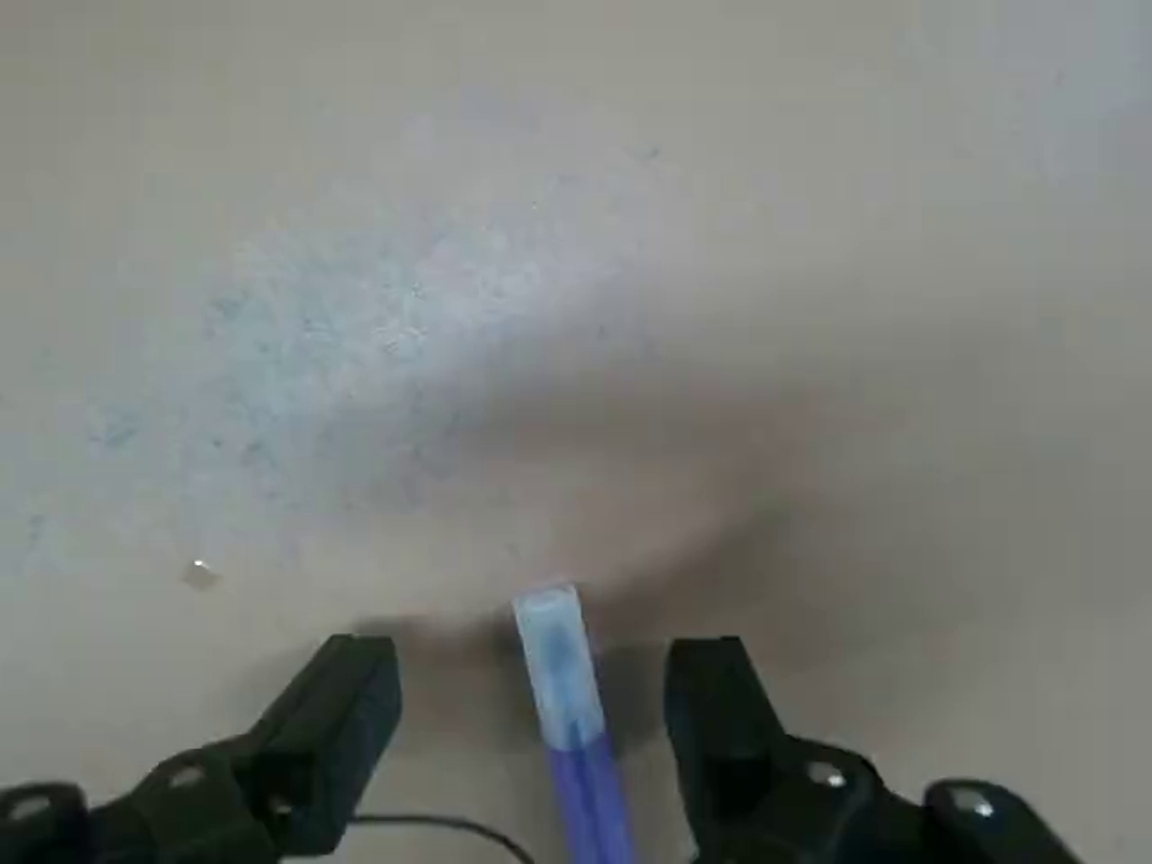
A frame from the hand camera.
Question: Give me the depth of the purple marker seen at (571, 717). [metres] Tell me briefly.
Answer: The camera is 0.158 meters from the purple marker seen at (571, 717).

